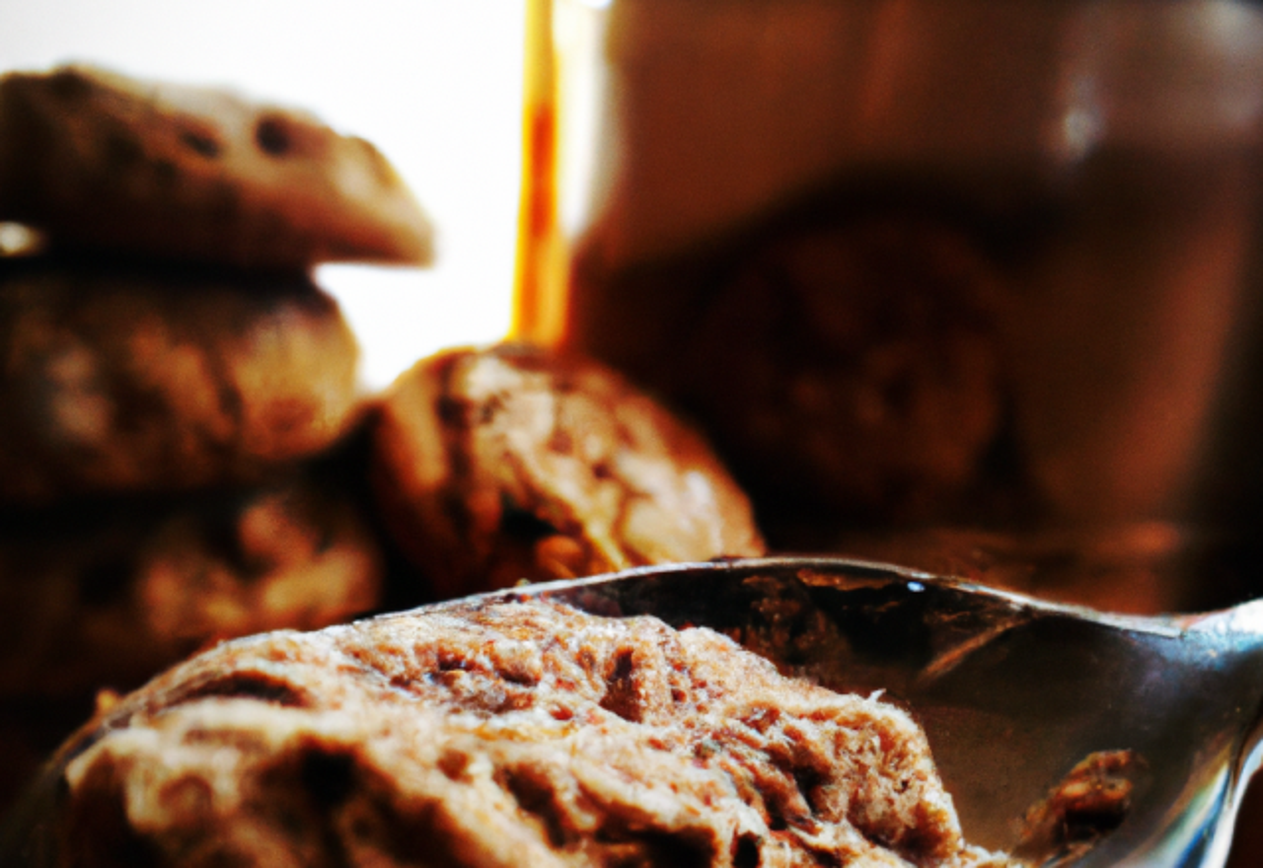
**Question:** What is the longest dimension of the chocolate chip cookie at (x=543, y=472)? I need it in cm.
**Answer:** 4.5 centimetres

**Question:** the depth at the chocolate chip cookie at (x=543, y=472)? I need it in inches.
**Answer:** 3.7 inches

